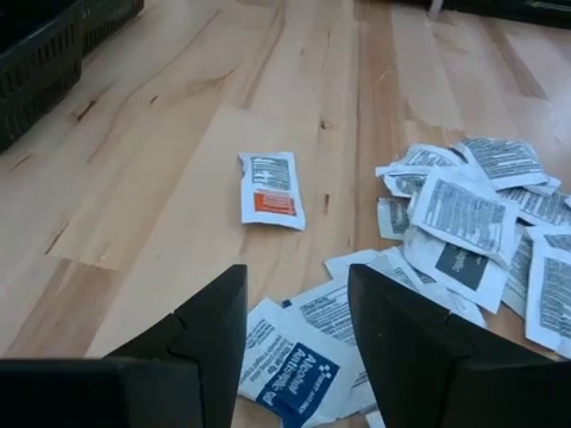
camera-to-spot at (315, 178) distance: 22.6 cm
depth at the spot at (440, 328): 6.9 cm
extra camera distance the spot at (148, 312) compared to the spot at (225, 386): 7.8 cm
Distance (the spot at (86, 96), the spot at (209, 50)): 12.0 cm
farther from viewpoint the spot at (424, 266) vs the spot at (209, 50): the spot at (209, 50)
